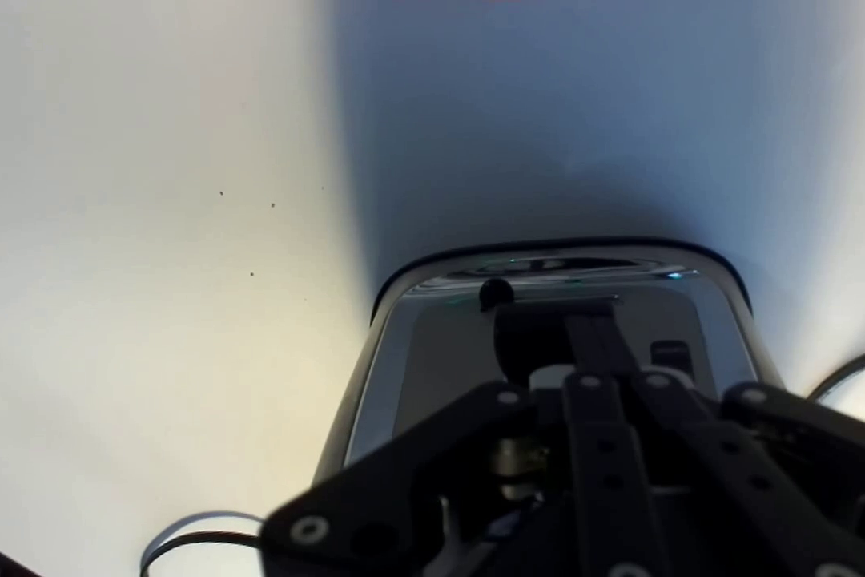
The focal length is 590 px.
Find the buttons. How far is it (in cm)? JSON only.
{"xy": [671, 353], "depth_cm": 18.5}
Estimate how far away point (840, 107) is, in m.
0.23
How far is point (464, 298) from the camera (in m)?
0.23
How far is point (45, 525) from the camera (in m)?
0.40
